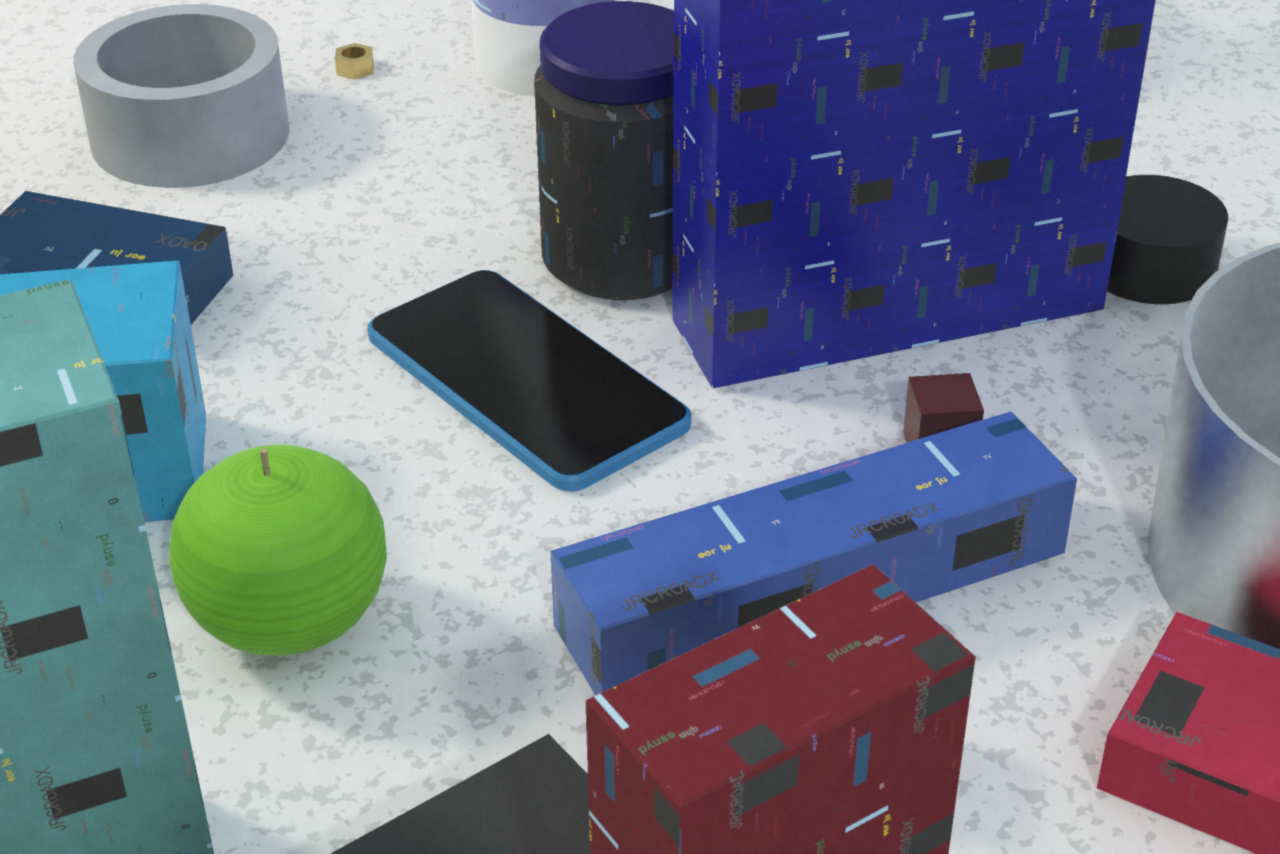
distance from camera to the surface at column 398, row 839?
Around 59.7 cm

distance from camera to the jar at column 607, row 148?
Around 83.7 cm

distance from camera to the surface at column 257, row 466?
Around 69.3 cm

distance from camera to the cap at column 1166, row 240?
Around 87.2 cm

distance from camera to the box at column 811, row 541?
Around 70.8 cm

